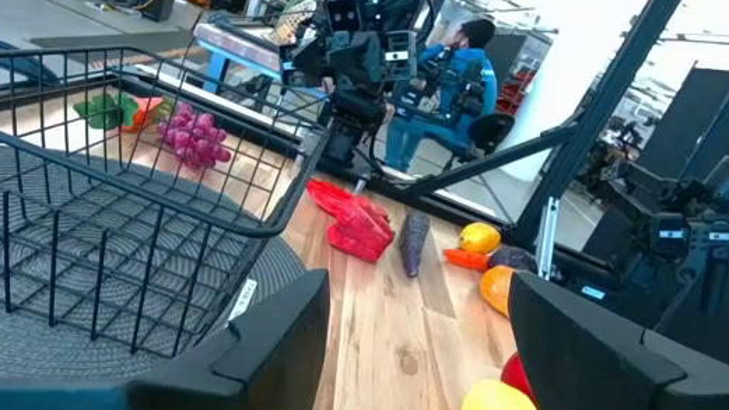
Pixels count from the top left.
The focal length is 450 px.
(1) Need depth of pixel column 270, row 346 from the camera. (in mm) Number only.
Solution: 69
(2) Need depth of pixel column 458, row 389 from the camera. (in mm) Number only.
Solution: 380
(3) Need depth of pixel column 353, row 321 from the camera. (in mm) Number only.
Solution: 409
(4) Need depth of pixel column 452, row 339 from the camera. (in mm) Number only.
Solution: 445
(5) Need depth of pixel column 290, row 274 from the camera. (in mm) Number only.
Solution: 433
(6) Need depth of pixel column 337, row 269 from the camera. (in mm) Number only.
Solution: 478
